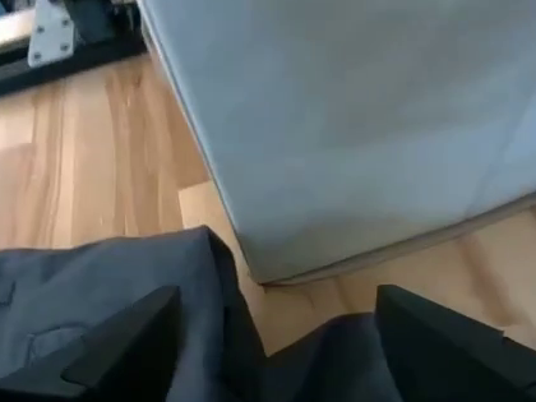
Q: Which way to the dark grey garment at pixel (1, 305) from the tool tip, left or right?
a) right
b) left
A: b) left
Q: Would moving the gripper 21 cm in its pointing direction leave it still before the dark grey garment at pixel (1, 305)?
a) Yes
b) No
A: b) No
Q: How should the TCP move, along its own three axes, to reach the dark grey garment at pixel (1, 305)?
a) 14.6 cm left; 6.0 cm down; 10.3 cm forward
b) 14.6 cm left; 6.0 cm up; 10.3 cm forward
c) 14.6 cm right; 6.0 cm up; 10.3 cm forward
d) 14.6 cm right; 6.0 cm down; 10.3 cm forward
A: a) 14.6 cm left; 6.0 cm down; 10.3 cm forward
